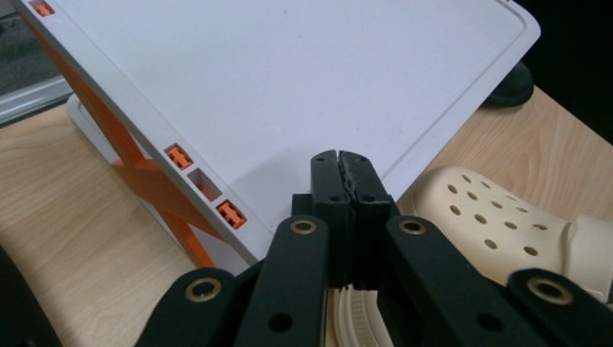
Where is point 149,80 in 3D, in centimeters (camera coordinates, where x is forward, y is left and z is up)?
(11.9, 6.0, 3.6)

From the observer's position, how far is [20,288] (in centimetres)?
20.2

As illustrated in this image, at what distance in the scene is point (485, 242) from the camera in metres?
0.242

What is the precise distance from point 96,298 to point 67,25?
189 mm

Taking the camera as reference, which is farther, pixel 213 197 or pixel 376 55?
pixel 376 55

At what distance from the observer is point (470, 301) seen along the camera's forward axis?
0.170 feet

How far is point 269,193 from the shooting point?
98 millimetres

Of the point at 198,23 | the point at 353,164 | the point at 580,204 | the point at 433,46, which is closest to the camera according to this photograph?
the point at 353,164

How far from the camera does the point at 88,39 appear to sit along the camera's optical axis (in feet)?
0.390

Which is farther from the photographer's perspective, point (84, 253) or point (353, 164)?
point (84, 253)

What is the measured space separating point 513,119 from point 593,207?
143 mm

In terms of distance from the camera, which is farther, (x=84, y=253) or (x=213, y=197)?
(x=84, y=253)

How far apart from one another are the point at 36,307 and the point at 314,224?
0.764ft

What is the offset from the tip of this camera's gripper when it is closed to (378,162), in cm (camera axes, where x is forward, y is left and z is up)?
(0.3, -1.6, 0.6)

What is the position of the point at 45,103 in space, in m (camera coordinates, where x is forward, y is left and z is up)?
(0.287, 0.241, 0.065)

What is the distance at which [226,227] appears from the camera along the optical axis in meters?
0.089

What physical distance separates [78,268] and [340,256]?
0.777ft

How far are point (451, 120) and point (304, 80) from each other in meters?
0.071

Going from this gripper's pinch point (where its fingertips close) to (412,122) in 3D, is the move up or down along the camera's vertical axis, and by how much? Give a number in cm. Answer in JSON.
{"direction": "up", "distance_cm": 2.5}

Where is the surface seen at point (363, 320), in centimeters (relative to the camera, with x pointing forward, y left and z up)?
(25.4, -4.6, -11.9)

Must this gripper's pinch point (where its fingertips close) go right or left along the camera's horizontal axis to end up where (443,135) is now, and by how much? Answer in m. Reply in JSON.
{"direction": "right", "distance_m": 0.051}

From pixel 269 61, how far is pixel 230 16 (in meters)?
0.032

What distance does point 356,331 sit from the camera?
0.250 m

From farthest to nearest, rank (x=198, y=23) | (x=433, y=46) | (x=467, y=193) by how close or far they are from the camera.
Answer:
(x=467, y=193) → (x=433, y=46) → (x=198, y=23)

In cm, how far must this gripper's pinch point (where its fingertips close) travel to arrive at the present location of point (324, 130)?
1.8

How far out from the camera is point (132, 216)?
10.07 inches

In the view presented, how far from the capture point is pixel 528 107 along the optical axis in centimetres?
45.2
